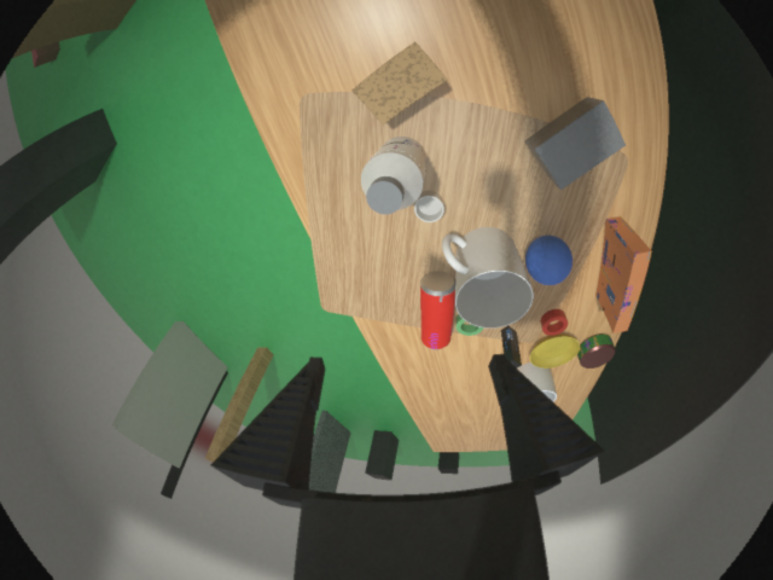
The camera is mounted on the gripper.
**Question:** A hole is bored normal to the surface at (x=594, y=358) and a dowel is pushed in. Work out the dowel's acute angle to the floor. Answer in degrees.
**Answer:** 89

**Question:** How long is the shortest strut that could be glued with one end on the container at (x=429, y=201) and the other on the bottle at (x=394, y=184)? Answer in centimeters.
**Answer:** 1.9

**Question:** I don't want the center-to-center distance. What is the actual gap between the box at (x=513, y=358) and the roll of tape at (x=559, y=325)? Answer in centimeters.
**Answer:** 4.8

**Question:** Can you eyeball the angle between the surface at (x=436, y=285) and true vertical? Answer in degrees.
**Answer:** 2

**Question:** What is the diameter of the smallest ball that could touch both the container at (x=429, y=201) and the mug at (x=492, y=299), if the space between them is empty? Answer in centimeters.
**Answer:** 2.1

